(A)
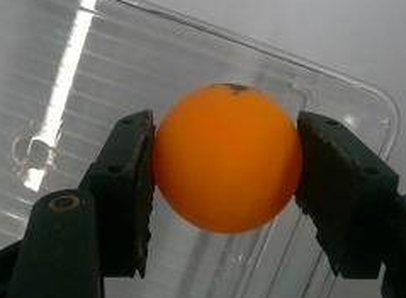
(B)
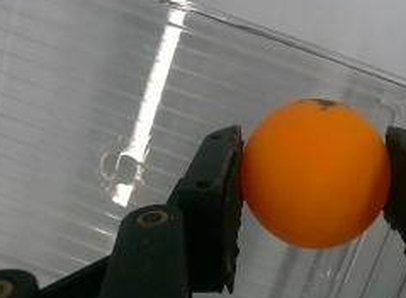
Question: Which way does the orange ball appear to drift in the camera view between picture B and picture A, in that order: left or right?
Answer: Left

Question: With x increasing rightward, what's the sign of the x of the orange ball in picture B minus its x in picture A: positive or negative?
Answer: Positive

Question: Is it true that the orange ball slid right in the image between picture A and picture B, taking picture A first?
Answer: Yes

